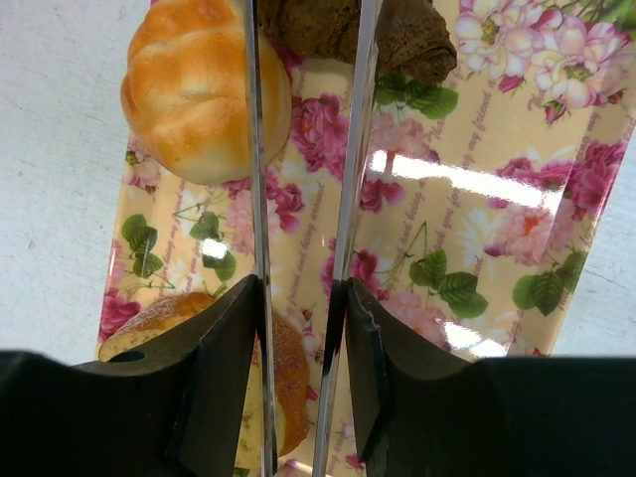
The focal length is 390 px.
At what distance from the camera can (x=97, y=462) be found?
0.047 meters

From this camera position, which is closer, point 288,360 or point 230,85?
point 230,85

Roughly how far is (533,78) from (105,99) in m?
0.218

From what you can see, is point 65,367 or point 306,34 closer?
point 65,367

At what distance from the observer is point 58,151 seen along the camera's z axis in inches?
9.12

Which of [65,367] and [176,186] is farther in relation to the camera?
[176,186]

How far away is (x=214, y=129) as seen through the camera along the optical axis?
14.9 cm

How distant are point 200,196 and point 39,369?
17.4cm

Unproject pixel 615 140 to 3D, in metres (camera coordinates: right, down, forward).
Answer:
(0.111, -0.039, 0.144)

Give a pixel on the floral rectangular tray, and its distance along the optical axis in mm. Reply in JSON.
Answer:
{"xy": [477, 230], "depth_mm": 168}

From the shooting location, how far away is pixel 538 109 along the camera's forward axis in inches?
6.22

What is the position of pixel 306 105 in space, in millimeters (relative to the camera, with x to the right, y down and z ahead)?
(-6, -65, 182)

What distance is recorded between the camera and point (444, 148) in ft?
0.552

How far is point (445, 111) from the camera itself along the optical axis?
16.7cm

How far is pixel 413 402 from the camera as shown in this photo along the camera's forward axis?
0.048 metres

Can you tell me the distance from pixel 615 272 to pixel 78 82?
0.950 ft

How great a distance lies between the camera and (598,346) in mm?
163

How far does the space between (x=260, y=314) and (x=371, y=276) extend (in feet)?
0.199
